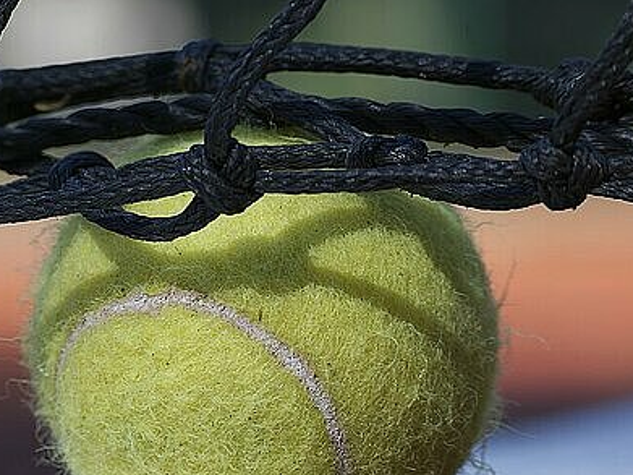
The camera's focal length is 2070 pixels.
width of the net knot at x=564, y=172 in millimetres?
11

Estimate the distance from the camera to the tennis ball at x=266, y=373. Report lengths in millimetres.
297

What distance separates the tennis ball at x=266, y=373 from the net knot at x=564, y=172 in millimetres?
53

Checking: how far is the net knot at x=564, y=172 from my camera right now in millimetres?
275

